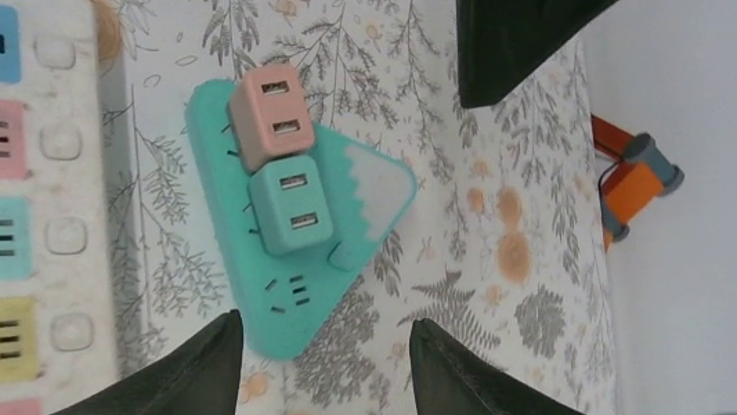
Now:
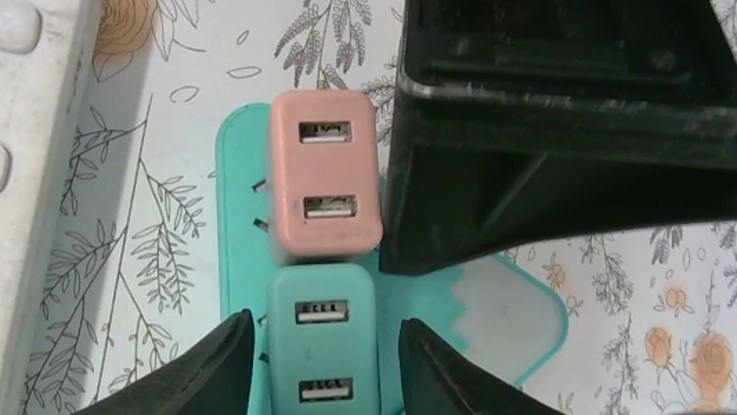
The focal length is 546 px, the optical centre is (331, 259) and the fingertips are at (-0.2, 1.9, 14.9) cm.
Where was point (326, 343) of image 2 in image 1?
[299, 197]
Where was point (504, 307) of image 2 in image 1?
[379, 179]
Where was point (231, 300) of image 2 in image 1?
[221, 204]
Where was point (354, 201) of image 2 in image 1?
[297, 122]
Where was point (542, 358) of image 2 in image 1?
[406, 205]
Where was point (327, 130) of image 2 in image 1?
[275, 87]
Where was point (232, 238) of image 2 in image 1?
[215, 165]
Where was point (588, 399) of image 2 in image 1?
[440, 239]
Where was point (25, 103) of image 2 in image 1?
[78, 99]
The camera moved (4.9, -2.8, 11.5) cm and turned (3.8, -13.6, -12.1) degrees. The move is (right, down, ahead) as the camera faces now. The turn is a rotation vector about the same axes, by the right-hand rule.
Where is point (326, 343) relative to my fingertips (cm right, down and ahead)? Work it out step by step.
Match in image 1: (299, 197)
Lens distortion: small
With the camera's turn undone = (299, 197) rotated by (-3.8, 13.6, 12.1) degrees = (439, 241)
Shift in x = 439 - 326 = 113 px
Pixels from centre = 439 - 331 = 108 px
Depth = (focal length * move right - pixels from centre * move ahead) / shift = (546 * 4.9 - 108 * 11.5) / 113 = (2675.4 - 1242) / 113 = 1433.4 / 113 = 12.7 cm
Right of the camera = (x - centre x) * depth / focal length = (326 - 331) * 12.7 / 546 = -0.1 cm
Down from the camera = (y - centre y) * depth / focal length = (343 - 259) * 12.7 / 546 = 2.0 cm
From the fingertips = (right, down, depth) - fingertips = (-0.1, 2.0, 12.7) - (-0.2, 1.9, 14.9) = (0.1, 0.1, -2.2) cm
Would closing now pinch that exact spot? maybe
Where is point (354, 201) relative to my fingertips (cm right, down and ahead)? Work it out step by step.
Match in image 1: (297, 122)
Lens distortion: small
With the camera's turn undone = (297, 122) rotated by (-3.8, 13.6, 12.1) degrees = (452, 167)
Shift in x = 452 - 354 = 98 px
Pixels from centre = 452 - 331 = 121 px
Depth = (focal length * move right - pixels from centre * move ahead) / shift = (546 * 4.9 - 121 * 11.5) / 98 = (2675.4 - 1391.5) / 98 = 1283.9 / 98 = 13.1 cm
Right of the camera = (x - centre x) * depth / focal length = (354 - 331) * 13.1 / 546 = 0.6 cm
Down from the camera = (y - centre y) * depth / focal length = (201 - 259) * 13.1 / 546 = -1.4 cm
From the fingertips = (right, down, depth) - fingertips = (0.6, -1.4, 13.1) - (-0.2, 1.9, 14.9) = (0.8, -3.3, -1.8) cm
Would closing now pinch that exact spot? no
